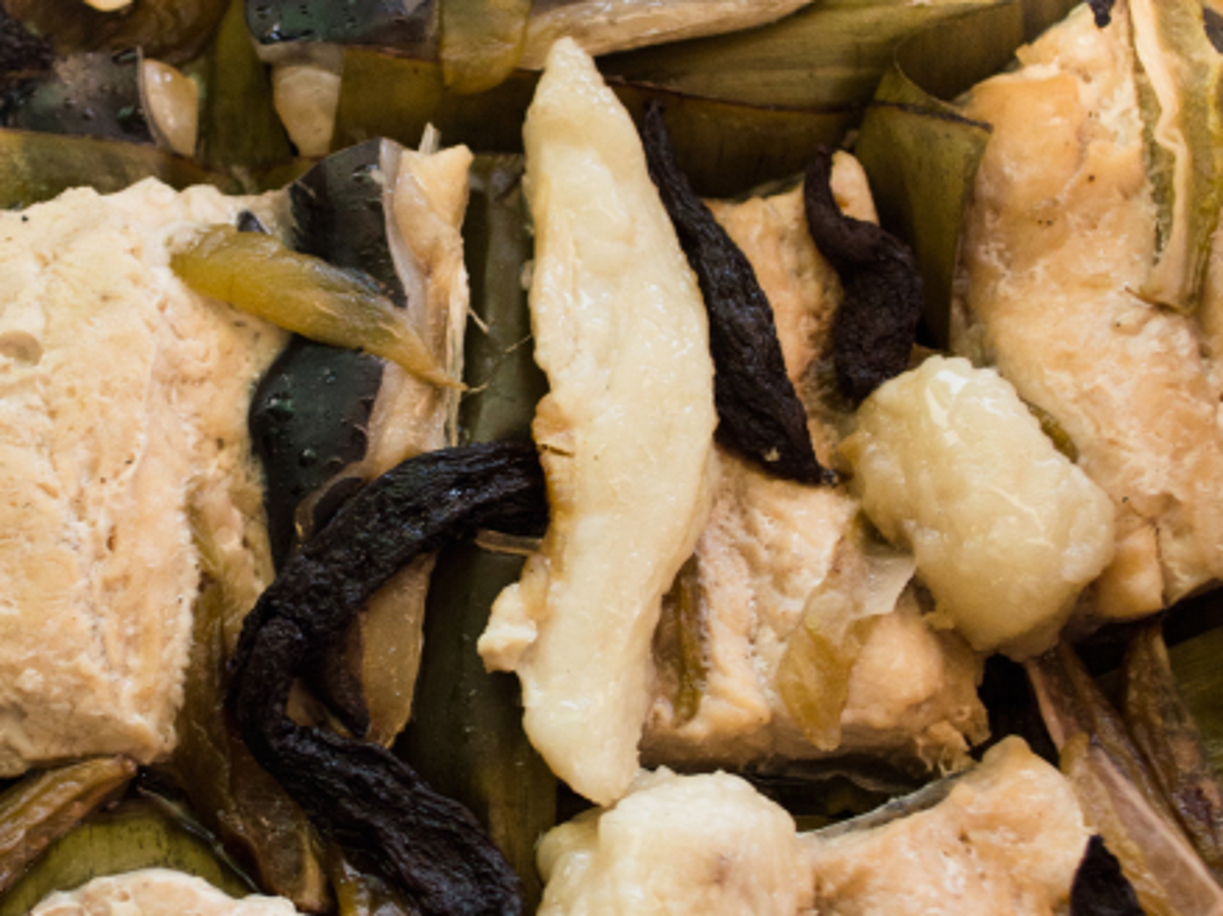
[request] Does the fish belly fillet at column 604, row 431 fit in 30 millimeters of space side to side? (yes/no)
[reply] yes
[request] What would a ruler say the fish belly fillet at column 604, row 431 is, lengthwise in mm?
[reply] 84 millimeters
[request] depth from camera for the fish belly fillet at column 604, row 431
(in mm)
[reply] 238 millimeters
